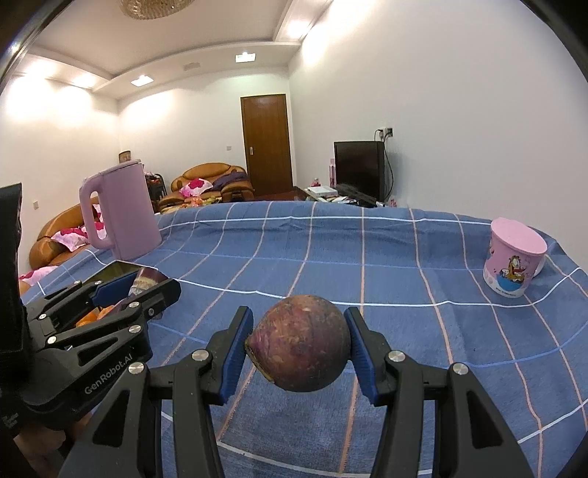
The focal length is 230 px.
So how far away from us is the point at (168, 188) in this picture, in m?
3.77

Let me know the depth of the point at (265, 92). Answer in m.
3.55

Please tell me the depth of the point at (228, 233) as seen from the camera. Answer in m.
0.43

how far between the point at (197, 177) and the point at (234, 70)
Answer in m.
2.31

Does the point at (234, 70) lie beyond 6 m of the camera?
No.

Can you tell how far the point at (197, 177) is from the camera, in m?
3.48

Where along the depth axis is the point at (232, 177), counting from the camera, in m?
3.38

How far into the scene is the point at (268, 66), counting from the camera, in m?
3.30

